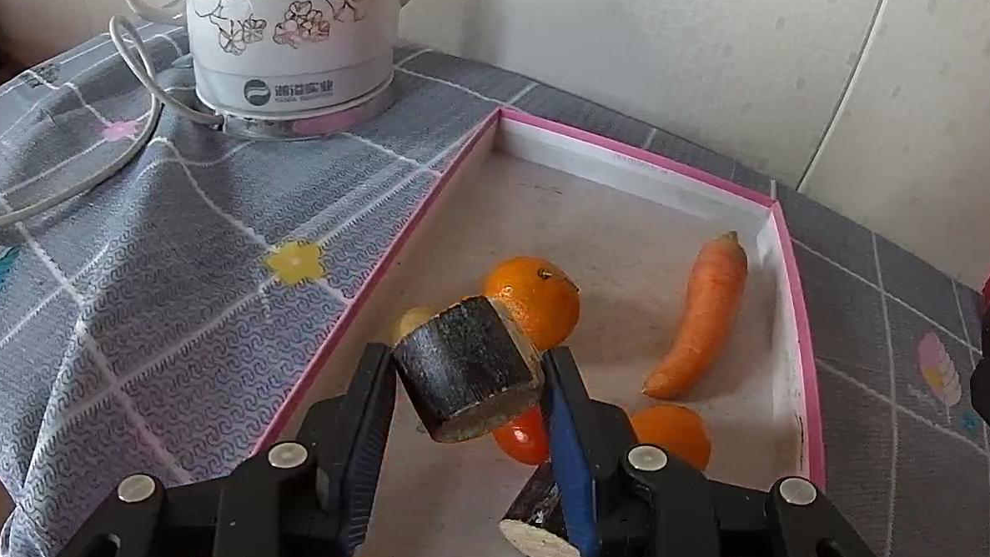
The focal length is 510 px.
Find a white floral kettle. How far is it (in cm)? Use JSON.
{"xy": [294, 10], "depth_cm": 26.2}
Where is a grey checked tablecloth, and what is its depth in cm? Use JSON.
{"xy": [136, 243], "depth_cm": 19.1}
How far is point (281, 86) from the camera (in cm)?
29.0
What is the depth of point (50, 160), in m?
0.258
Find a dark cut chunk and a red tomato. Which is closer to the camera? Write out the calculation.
Dark cut chunk: at (465, 368), depth ≈ 10.1 cm
Red tomato: at (524, 439), depth ≈ 16.0 cm
Depths: 10.1 < 16.0
Closer: dark cut chunk
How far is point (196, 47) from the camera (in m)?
0.283
